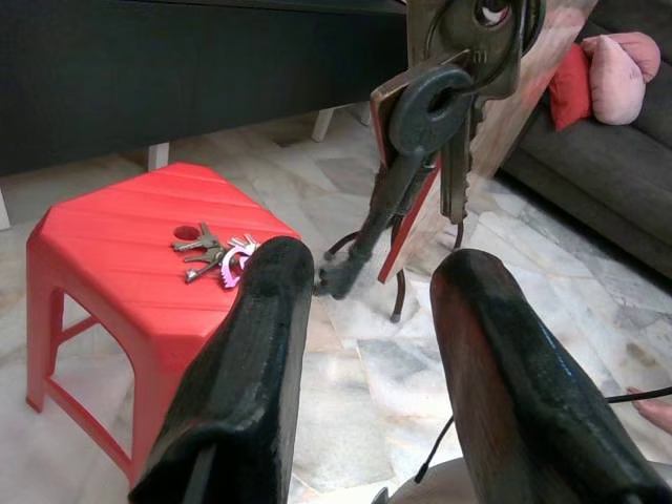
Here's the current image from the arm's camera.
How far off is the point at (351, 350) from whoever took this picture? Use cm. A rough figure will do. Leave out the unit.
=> 107
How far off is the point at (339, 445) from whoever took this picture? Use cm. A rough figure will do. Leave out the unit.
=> 88
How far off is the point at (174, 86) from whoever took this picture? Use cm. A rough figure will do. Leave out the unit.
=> 97
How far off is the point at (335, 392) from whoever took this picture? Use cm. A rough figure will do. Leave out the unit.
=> 97
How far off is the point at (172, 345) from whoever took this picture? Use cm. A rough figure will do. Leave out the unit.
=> 44
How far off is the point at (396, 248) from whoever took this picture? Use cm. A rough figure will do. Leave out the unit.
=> 83
